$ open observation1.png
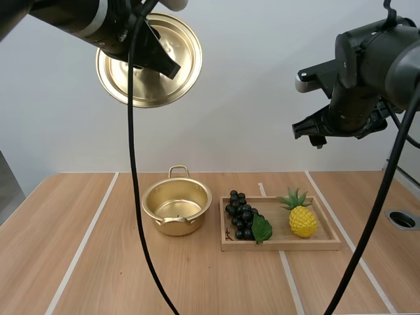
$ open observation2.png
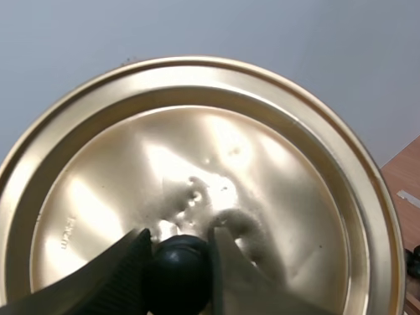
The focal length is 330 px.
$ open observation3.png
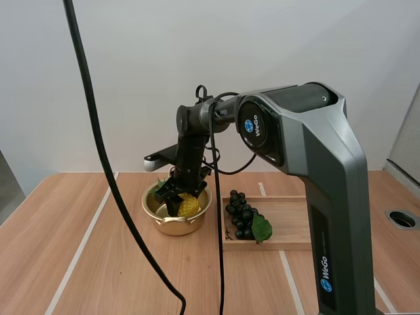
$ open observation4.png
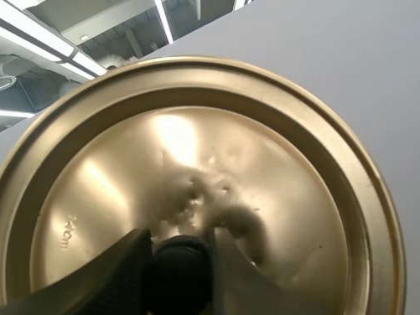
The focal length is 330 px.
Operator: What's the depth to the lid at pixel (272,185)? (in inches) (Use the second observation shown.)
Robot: Roughly 5.9 in.
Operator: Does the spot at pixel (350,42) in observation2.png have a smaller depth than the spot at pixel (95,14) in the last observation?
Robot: Yes.
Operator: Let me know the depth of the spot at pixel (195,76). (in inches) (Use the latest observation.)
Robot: Roughly 6.1 in.
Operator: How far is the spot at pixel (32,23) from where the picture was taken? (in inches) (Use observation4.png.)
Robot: Roughly 94.0 in.
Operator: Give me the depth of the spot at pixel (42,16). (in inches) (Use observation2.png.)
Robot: Roughly 11.0 in.
